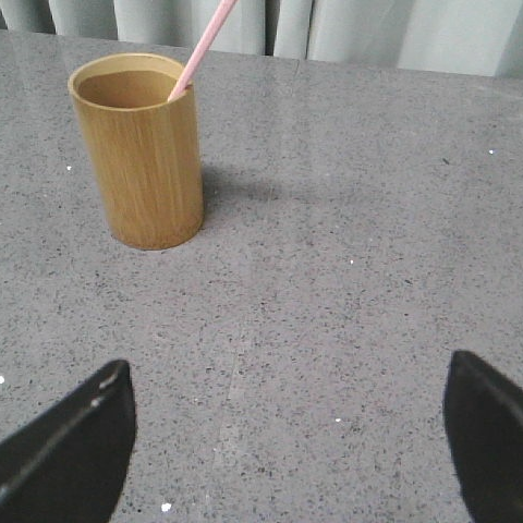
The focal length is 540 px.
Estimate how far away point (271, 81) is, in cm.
63.7
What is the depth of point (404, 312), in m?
0.404
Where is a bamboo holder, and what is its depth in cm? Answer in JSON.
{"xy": [141, 136], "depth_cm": 35.5}
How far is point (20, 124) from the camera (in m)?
0.546
